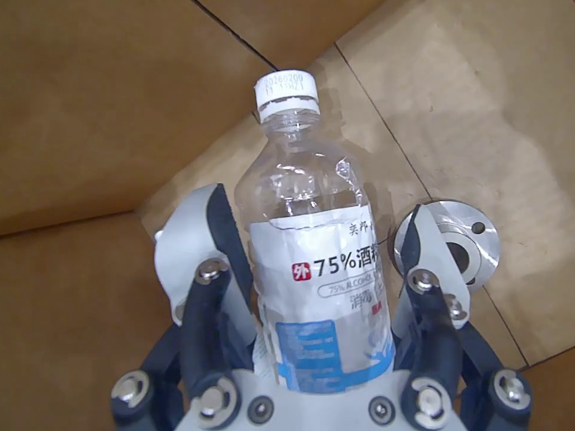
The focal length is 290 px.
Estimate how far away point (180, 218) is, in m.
0.100
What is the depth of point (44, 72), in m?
0.083
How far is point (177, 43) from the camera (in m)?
0.106
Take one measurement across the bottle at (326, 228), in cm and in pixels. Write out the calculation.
Physical span ~ 5.1 cm
Edge pixels: (250, 240), (373, 221)
Span in pixels = sqrt((373 - 250)**2 + (240 - 221)**2) = 124 px
